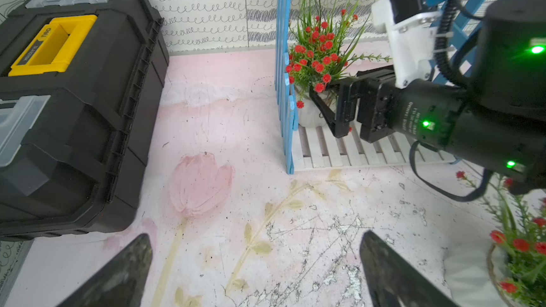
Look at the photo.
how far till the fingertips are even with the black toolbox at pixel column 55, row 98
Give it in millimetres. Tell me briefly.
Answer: Roughly 154 mm.
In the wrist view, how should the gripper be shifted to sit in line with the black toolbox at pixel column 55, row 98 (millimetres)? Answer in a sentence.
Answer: 217 mm left and 9 mm up should do it.
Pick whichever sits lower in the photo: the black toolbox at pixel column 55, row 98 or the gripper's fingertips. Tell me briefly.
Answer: The gripper's fingertips are lower in the photo.
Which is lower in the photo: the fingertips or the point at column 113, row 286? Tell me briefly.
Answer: The point at column 113, row 286 is lower in the photo.
